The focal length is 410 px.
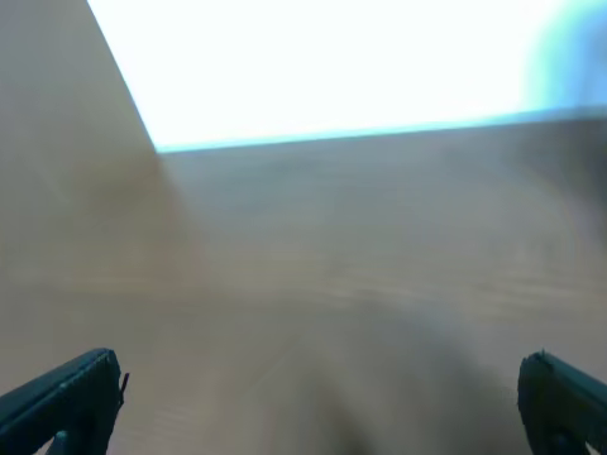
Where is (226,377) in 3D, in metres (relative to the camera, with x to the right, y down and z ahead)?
(-0.059, 0.116, 0.320)

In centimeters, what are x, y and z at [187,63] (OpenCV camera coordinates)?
(-18.4, -26.1, 65.9)

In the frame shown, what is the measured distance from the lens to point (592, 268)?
31.9 centimetres

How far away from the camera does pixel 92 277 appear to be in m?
0.48

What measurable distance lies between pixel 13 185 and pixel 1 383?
274mm

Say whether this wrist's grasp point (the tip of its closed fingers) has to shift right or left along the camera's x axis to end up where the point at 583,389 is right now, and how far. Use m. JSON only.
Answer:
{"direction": "right", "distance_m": 0.047}

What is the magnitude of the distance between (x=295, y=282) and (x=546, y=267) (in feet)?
0.72

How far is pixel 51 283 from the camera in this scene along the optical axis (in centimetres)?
48.5

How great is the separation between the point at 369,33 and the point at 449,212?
11.49 inches

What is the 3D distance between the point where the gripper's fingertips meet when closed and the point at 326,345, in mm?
235

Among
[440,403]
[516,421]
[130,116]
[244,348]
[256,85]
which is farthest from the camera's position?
[130,116]

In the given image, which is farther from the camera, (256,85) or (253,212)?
(256,85)

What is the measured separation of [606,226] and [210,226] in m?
0.41

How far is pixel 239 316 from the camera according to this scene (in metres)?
0.37

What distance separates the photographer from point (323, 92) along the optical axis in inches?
24.69

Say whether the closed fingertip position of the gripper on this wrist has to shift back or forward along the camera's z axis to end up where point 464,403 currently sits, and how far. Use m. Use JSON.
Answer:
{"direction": "forward", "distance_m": 0.164}

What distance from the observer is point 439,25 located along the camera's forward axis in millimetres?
527

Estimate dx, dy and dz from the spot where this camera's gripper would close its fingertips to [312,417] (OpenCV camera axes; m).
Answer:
(0.004, 0.095, 0.182)

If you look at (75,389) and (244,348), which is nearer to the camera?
(75,389)

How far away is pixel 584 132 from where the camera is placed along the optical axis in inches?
19.04

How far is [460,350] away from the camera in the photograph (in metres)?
0.29

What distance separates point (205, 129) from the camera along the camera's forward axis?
72.8 cm

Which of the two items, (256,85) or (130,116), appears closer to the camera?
(256,85)

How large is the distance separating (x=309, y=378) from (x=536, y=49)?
49.6cm

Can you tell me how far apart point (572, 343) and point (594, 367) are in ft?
0.07

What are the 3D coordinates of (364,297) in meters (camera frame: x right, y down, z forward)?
(0.053, 0.060, 0.353)

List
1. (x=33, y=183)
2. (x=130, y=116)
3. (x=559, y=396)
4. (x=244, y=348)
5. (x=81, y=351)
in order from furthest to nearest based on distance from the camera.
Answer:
(x=130, y=116)
(x=33, y=183)
(x=81, y=351)
(x=244, y=348)
(x=559, y=396)
